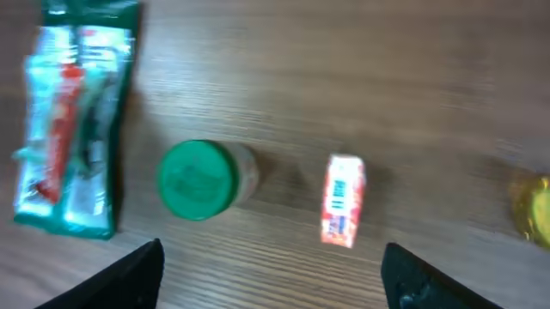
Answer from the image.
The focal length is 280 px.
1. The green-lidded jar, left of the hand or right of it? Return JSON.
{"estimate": "left"}
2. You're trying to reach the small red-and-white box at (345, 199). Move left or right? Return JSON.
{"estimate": "right"}
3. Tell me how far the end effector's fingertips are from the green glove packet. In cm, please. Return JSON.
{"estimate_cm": 31}
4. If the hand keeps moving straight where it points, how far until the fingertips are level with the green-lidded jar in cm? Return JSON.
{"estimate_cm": 12}
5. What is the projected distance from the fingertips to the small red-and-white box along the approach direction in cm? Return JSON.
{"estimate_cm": 12}
